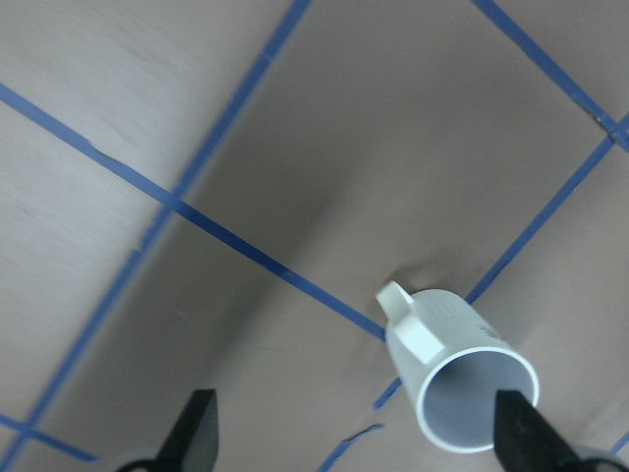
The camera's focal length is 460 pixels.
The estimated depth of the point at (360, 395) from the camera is 0.405 m.
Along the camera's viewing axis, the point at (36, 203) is 0.324 m out.
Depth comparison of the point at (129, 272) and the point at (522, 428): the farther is the point at (129, 272).
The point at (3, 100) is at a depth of 0.300 m.
